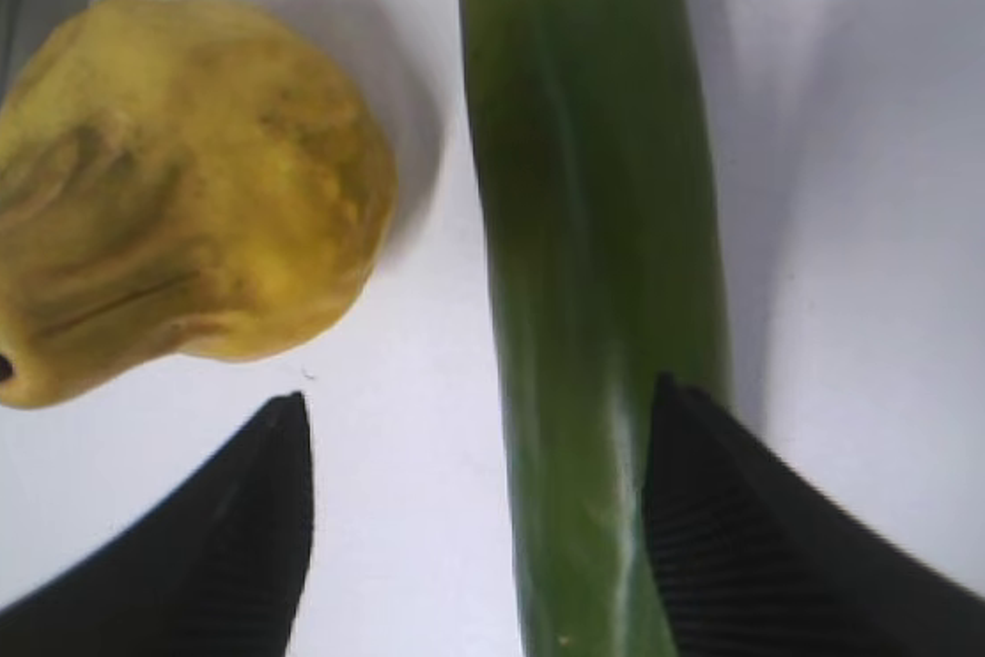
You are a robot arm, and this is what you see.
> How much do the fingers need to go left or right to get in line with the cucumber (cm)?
1.9 centimetres to the right
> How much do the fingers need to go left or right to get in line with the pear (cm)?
4.7 centimetres to the left
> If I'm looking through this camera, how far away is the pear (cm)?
Approximately 14.0 centimetres
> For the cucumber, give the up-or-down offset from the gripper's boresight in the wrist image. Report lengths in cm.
3.4 centimetres up
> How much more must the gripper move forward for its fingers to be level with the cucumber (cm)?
Approximately 3.5 centimetres
